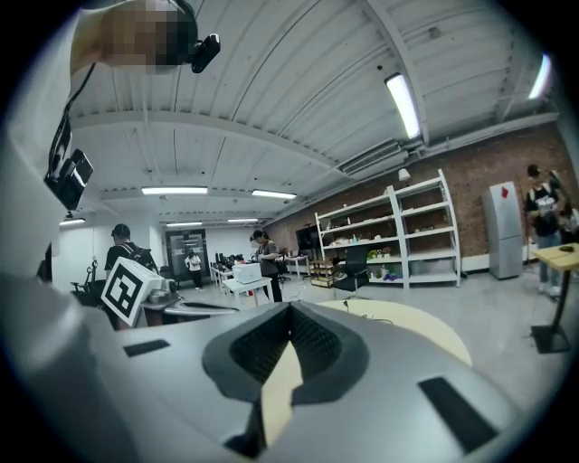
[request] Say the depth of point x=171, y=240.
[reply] 457 centimeters
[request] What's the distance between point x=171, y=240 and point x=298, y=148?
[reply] 591 centimeters
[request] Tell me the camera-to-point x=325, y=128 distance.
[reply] 177 centimeters
